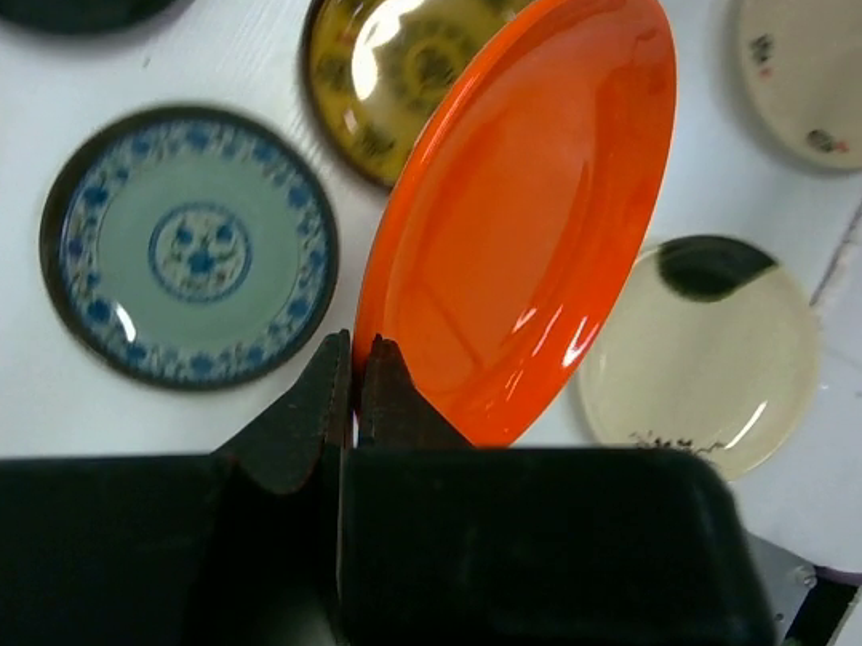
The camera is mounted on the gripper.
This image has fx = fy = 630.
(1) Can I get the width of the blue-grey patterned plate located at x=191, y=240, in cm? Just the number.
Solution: 14.8
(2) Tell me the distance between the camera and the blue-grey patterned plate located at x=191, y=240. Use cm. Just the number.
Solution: 33.4
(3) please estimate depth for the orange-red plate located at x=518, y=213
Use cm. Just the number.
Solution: 18.8
